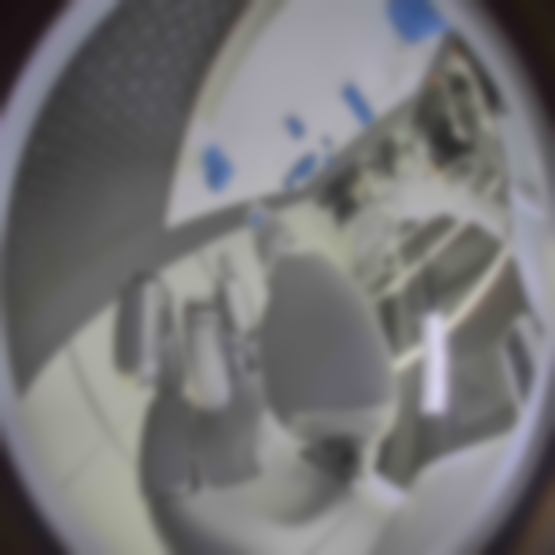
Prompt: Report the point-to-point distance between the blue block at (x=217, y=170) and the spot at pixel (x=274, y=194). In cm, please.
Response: 28.0

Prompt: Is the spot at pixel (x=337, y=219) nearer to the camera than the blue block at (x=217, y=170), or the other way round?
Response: blue block at (x=217, y=170)

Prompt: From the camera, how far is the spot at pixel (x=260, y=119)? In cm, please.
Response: 10.8

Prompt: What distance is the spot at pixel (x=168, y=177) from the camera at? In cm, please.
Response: 10.9

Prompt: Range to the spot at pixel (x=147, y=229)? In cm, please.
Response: 14.0

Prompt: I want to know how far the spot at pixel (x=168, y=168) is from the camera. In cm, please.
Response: 10.1

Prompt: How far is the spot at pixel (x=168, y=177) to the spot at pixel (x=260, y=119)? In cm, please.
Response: 9.0

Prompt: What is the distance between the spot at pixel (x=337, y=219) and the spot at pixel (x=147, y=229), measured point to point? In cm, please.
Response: 238.4

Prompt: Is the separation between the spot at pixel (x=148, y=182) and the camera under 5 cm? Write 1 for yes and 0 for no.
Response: 0

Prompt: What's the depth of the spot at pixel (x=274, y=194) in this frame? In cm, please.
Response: 36.8

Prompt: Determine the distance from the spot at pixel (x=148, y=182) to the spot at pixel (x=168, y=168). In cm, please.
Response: 1.9

